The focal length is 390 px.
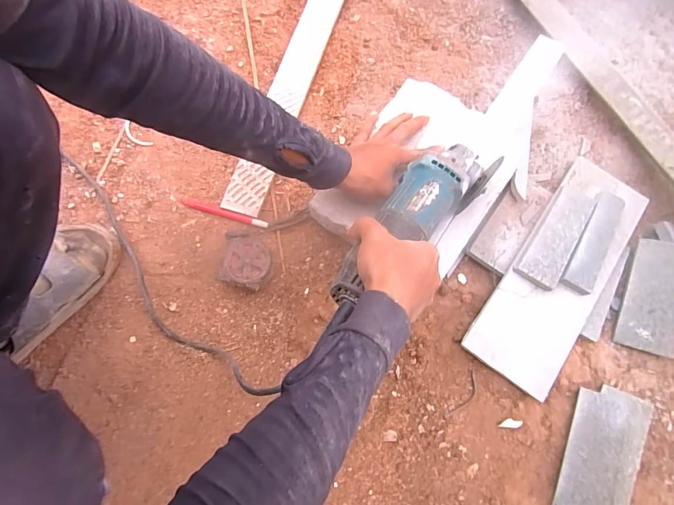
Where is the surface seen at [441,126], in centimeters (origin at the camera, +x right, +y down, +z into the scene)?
(14.1, -17.2, 53.0)

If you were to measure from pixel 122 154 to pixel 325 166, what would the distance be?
1.229 ft

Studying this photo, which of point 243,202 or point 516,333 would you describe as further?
point 243,202

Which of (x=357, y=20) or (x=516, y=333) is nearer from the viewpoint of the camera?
(x=516, y=333)

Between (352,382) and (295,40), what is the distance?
0.621 meters

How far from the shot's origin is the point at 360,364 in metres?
0.266

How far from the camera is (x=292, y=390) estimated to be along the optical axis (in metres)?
0.260

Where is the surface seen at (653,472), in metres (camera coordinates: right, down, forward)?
(0.406, 0.282, 0.500)

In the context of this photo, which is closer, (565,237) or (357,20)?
(565,237)

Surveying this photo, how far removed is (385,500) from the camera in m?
0.470

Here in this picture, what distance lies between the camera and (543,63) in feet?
1.759

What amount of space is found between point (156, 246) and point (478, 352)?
1.524ft

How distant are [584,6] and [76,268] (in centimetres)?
95.2

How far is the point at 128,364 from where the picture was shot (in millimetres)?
506

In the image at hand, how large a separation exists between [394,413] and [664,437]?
0.354 metres

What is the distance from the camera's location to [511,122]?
1.714 ft

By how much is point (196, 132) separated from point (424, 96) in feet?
1.090

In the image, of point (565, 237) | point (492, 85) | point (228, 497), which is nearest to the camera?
point (228, 497)

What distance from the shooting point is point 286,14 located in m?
0.726

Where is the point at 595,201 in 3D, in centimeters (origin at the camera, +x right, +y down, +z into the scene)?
(36.2, -7.1, 54.8)

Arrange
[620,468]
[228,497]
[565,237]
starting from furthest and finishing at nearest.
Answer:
[565,237]
[620,468]
[228,497]

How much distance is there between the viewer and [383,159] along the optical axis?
456mm

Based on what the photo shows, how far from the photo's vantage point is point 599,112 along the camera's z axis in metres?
0.619
